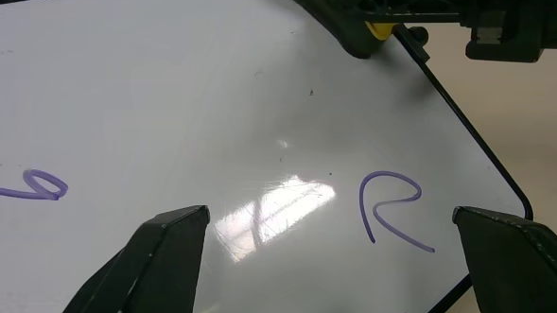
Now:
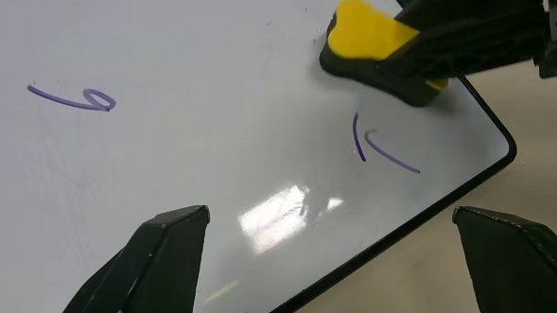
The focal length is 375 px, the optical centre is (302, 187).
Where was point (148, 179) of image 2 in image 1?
hidden
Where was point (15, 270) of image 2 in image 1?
out of view
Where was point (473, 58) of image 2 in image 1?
moved
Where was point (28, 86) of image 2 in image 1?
out of view
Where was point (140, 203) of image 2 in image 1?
out of view
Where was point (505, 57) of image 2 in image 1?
moved
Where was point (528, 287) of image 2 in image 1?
on the gripper
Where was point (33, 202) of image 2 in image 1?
out of view
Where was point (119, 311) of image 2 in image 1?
on the gripper
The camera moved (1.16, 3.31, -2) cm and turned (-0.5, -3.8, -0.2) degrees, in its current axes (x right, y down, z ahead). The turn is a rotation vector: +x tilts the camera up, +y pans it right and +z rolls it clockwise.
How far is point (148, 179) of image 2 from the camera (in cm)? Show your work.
Same point in image 1: hidden, so can't triangulate
Depth by eye ≈ 15.2 cm
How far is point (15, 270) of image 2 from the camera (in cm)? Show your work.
Same point in image 1: out of view, so can't triangulate
Depth by eye ≈ 12.8 cm
